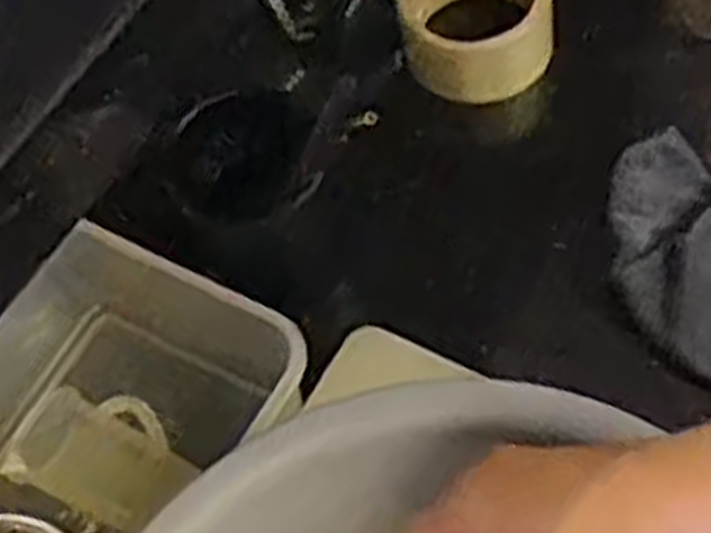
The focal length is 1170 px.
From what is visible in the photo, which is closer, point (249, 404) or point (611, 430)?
point (611, 430)

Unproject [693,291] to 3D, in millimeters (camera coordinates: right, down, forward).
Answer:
(179, 13, 604)

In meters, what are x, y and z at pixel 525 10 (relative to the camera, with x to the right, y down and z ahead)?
(0.100, -0.150, 0.680)

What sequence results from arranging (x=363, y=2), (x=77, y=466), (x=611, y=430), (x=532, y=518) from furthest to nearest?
(x=363, y=2)
(x=77, y=466)
(x=611, y=430)
(x=532, y=518)

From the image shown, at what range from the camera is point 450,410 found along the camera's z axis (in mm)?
505

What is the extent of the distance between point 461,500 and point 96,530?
0.23 m

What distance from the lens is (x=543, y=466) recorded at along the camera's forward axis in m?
0.44

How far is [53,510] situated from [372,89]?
1.068ft

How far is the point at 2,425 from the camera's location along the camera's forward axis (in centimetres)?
63.2

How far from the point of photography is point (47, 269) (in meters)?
0.66

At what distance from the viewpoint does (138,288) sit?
0.67 m

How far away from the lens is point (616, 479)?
1.378ft

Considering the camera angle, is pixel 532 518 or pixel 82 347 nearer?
pixel 532 518

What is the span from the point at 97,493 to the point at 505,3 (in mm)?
349

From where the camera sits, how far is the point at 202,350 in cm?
67.1

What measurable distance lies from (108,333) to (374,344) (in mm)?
151

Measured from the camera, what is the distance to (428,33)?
2.229ft

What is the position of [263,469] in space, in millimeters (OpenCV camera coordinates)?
(-40, 89, 515)

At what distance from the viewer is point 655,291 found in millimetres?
603

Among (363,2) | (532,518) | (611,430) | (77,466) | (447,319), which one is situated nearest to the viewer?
(532,518)

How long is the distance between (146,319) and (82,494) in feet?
0.36

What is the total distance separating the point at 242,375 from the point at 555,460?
10.64 inches

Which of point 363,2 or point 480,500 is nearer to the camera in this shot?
point 480,500
